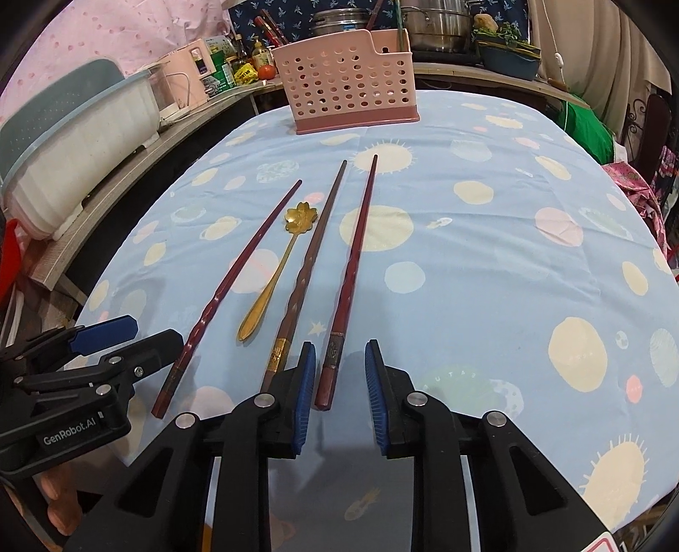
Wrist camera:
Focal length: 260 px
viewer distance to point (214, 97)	651mm
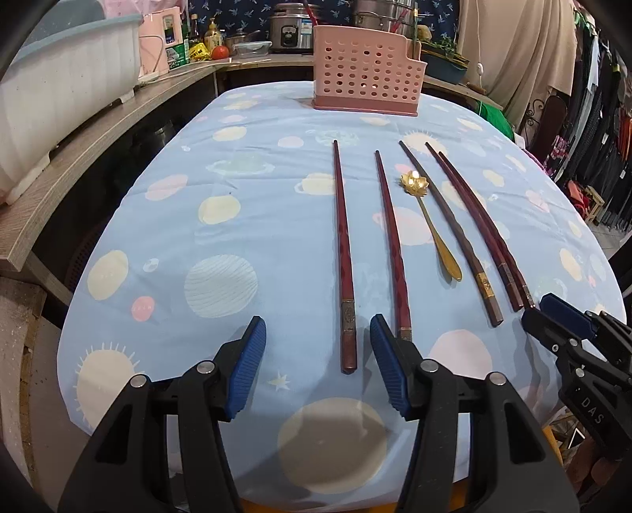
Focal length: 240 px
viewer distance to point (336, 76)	295mm
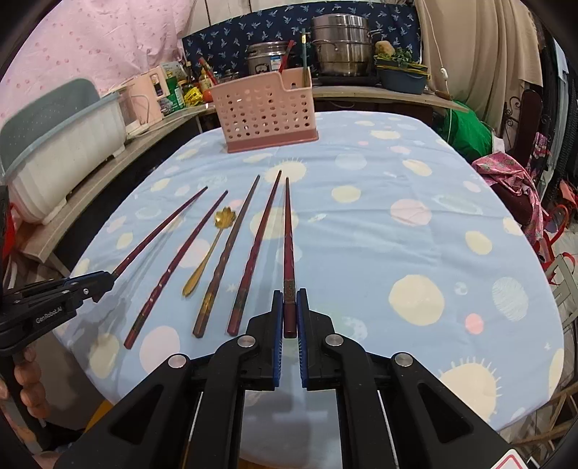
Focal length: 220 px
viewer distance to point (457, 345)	117mm
